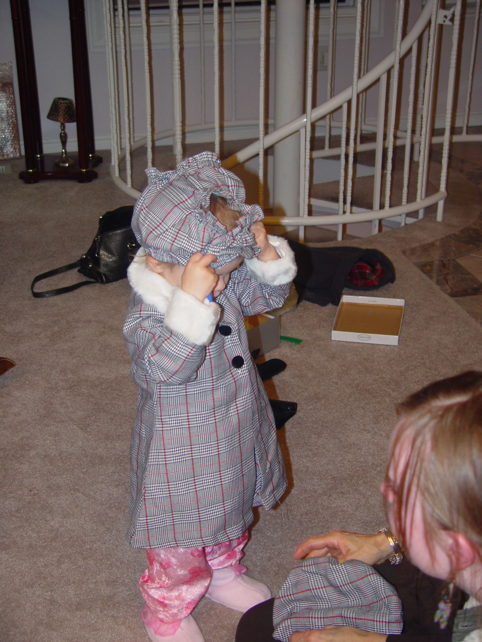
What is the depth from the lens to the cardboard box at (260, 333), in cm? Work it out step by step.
Edges: (262, 313), (262, 354)
True size across the line of sight ≈ 12.1 cm
Apparent size = 354 − 313 = 41 px
Focal length ≈ 610 px
Depth = focal length × true size / apparent size = 610 × 12.1 / 41 = 180.0 cm
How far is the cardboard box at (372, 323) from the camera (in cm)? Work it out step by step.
Edges: (335, 317), (401, 322)
True size across the line of sight ≈ 21.4 cm
Apparent size = √((401 − 335)² + (322 − 317)²) = 66 px
Depth = focal length × true size / apparent size = 610 × 21.4 / 66 = 197.8 cm
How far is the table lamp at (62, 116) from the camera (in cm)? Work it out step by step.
Edges: (61, 97), (61, 166)
True size across the line of sight ≈ 37.8 cm
Apparent size = 166 − 97 = 69 px
Depth = focal length × true size / apparent size = 610 × 37.8 / 69 = 334.2 cm
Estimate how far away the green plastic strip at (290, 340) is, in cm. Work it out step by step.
Edges: (279, 337), (301, 342)
True size across the line of sight ≈ 6.9 cm
Apparent size = √((301 − 279)² + (342 − 337)²) = 23 px
Depth = focal length × true size / apparent size = 610 × 6.9 / 23 = 183.0 cm
